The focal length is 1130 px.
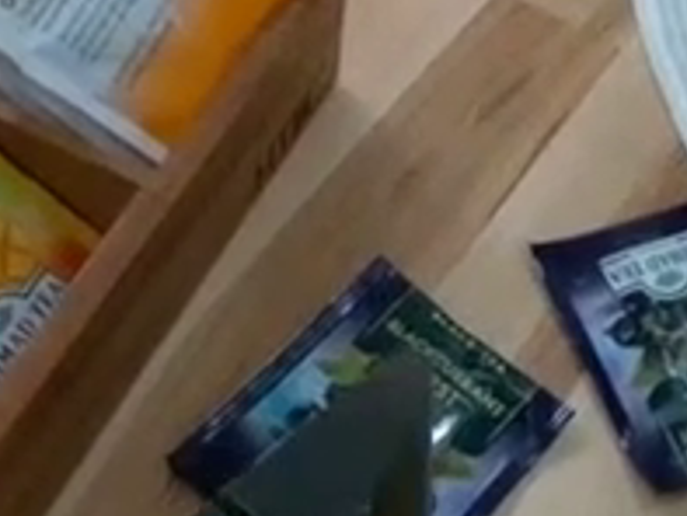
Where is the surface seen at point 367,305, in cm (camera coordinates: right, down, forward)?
(0.7, 1.2, 29.6)

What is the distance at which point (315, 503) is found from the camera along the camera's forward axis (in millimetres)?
75

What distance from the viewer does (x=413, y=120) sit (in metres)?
0.33

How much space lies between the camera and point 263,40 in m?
0.28

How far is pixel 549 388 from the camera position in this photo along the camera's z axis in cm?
29.0

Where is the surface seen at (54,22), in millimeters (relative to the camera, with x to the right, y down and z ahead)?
(-64, -53, 262)

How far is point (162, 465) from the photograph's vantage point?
27.4 centimetres

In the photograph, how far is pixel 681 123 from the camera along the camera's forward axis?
1.101ft

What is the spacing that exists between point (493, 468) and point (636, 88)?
0.444 ft

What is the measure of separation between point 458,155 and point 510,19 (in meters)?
0.06

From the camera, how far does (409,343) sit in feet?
0.96

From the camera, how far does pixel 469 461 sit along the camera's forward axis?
0.904 ft

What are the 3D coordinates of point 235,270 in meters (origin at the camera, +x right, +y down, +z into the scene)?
(-0.027, 0.003, 0.303)

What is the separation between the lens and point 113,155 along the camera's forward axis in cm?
26.8

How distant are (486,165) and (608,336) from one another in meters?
0.06
